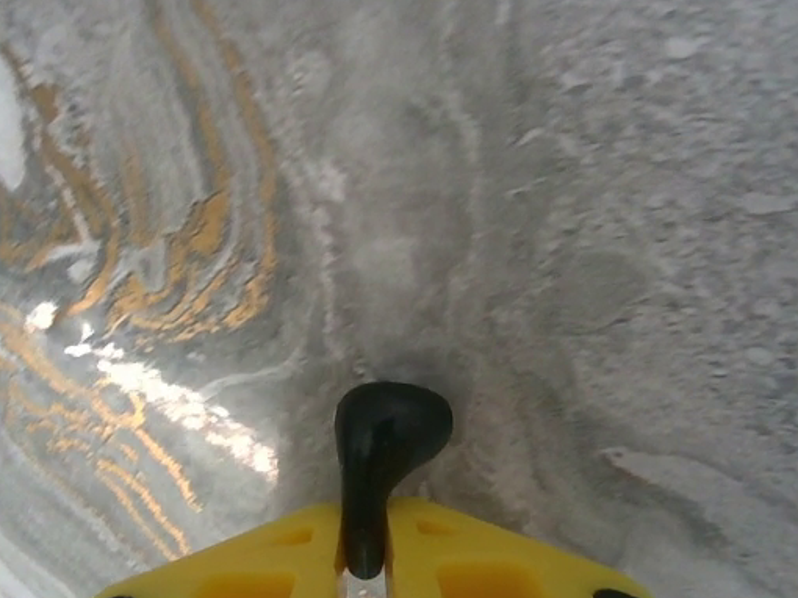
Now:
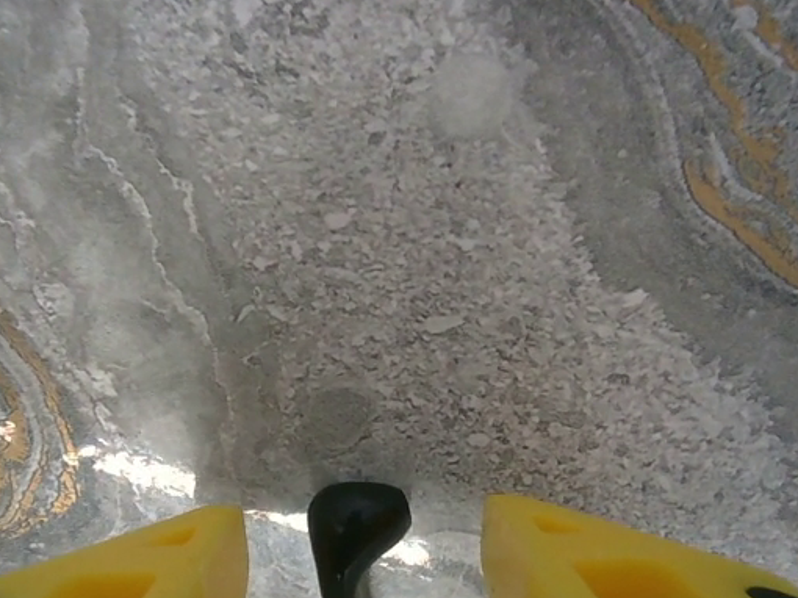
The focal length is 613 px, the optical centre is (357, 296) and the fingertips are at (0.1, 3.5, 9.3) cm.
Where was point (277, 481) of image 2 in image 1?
[500, 348]
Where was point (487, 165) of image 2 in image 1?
out of view
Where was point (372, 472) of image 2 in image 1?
[617, 364]
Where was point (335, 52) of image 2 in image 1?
out of view
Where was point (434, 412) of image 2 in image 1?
[716, 309]
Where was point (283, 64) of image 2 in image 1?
out of view
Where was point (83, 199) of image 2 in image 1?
out of view
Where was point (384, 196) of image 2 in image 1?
[748, 29]
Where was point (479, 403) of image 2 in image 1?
[776, 311]
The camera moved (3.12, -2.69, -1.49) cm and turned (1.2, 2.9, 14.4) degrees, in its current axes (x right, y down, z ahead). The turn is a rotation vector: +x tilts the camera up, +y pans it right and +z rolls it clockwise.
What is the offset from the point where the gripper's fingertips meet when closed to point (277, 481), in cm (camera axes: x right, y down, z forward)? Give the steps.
Same point in image 1: (500, 348)
Lens distortion: small
Without the rotation = (500, 348) rotated by (-1.2, -2.9, -14.4) degrees = (478, 327)
Shift in x = 478 − 277 = 201 px
Pixels from centre = 478 − 357 = 121 px
Depth = (focal length × move right − pixels from centre × move ahead) / shift = (613 × 3.12 − 121 × (-1.49)) / 201 = (1912.56 − (-180.29)) / 201 = 2092.85 / 201 = 10.4 cm
Right of the camera = (x − centre x) × depth / focal length = (277 − 357) × 10.4 / 613 = -1.4 cm
Down from the camera = (y − centre y) × depth / focal length = (481 − 296) × 10.4 / 613 = 3.1 cm
From the fingertips = (right, down, depth) − fingertips = (-1.4, 3.1, 10.4) − (0.1, 3.5, 9.3) = (-1.5, -0.4, 1.1) cm
Is that point where the fingertips would close? maybe
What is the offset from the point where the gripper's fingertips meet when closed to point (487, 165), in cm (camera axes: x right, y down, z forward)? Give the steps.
Same point in image 1: out of view, so can't triangulate
Estimated depth ≈ 9.1 cm
Right of the camera = (x − centre x) × depth / focal length = (487 − 357) × 9.1 / 613 = 1.9 cm
Down from the camera = (y − centre y) × depth / focal length = (165 − 296) × 9.1 / 613 = -1.9 cm
From the fingertips = (right, down, depth) − fingertips = (1.9, -1.9, 9.1) − (0.1, 3.5, 9.3) = (1.8, -5.4, -0.2) cm
Is that point where the fingertips would close? no
